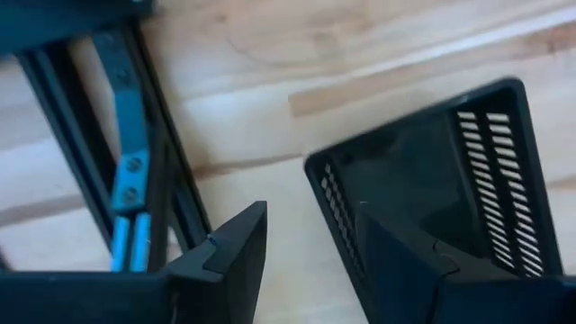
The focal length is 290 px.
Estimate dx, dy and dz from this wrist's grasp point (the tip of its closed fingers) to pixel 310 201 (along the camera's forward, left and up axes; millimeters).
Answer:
(117, -5, -9)

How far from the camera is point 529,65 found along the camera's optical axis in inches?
7.36

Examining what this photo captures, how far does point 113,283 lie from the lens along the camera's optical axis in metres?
0.03

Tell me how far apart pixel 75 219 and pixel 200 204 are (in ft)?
0.37

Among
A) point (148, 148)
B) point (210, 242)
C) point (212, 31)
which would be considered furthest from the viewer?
point (212, 31)

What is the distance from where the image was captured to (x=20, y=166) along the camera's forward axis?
0.23 metres

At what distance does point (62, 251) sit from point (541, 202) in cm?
35.0

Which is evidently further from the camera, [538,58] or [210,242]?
[538,58]

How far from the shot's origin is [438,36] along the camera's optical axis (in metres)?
0.19

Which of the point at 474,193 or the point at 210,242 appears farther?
the point at 474,193

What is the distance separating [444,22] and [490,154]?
8.8 centimetres

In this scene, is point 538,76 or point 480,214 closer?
point 538,76

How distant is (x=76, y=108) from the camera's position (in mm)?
198

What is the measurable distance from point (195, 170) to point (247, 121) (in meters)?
0.06

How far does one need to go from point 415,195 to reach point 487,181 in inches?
1.83

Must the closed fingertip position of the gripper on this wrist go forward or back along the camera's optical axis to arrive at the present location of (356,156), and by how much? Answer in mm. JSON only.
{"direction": "forward", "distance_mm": 100}

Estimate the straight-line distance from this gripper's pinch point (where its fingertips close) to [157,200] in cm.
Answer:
10.2

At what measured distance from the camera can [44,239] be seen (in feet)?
0.81

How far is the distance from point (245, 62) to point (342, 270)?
7.11 inches

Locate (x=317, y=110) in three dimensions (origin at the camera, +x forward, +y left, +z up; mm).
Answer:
(205, -19, 39)

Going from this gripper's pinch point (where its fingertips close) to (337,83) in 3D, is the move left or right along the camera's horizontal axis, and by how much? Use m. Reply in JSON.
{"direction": "right", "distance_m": 0.022}

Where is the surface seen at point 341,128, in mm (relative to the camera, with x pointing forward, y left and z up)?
(208, -36, 26)

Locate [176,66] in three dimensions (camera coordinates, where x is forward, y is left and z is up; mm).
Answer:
(202, 79, 69)

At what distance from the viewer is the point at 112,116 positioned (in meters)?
0.21

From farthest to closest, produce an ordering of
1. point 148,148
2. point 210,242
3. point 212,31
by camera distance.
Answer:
point 212,31 > point 148,148 > point 210,242

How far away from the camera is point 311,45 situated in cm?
19.3

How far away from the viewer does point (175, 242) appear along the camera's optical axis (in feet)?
0.77
